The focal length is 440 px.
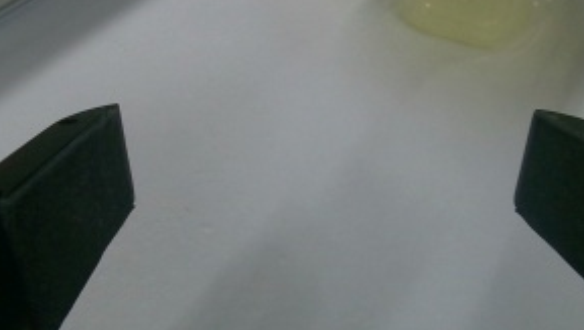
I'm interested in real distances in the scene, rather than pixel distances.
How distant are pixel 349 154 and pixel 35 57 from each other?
0.141 m

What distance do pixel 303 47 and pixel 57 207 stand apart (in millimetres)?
141

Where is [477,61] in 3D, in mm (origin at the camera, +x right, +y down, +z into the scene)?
(82, -46, 191)

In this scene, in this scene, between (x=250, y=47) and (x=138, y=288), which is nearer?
(x=138, y=288)

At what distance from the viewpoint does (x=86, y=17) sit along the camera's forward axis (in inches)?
7.83

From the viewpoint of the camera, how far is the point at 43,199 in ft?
0.227

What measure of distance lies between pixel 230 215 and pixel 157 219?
25mm

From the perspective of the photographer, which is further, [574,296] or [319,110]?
[319,110]

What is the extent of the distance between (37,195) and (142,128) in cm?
10.6

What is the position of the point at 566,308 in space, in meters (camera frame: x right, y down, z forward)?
(0.087, 0.045, 0.141)

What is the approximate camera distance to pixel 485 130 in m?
0.173

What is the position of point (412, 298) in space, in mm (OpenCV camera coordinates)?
(38, 42, 141)

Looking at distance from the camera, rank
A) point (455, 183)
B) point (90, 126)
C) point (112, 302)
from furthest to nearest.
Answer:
point (455, 183), point (112, 302), point (90, 126)

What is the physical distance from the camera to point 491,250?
5.89 inches

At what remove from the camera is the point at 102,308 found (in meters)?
0.137

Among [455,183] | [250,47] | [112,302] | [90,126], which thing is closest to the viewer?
[90,126]

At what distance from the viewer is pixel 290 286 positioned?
0.467ft

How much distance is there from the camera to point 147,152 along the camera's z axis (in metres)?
0.165

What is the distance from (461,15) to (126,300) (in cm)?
18.6

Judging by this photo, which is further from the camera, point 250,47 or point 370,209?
point 250,47

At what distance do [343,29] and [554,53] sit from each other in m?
0.096

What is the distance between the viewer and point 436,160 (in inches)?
6.54

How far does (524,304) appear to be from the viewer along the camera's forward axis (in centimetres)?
14.1
